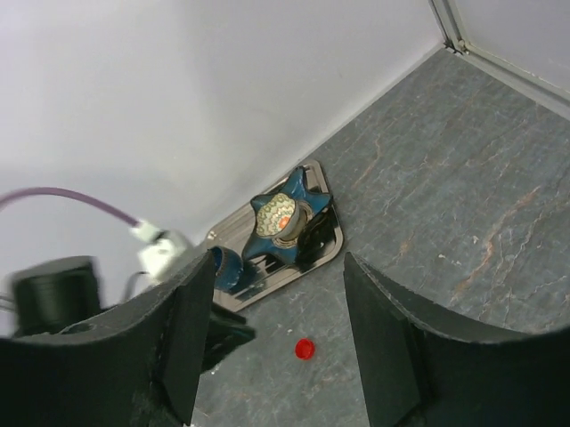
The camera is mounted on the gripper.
**Question:** What's the camera's distance to pixel (319, 59)?
**Answer:** 673mm or so.

**Question:** What's the camera's distance to pixel (305, 252)?
**Answer:** 634mm or so.

**Question:** What's the camera's distance to pixel (500, 210)?
**Answer:** 453mm or so.

**Question:** What's the camera's distance to pixel (103, 201)?
**Answer:** 779mm or so.

**Question:** What's the camera's distance to pixel (198, 151)?
**Answer:** 748mm or so.

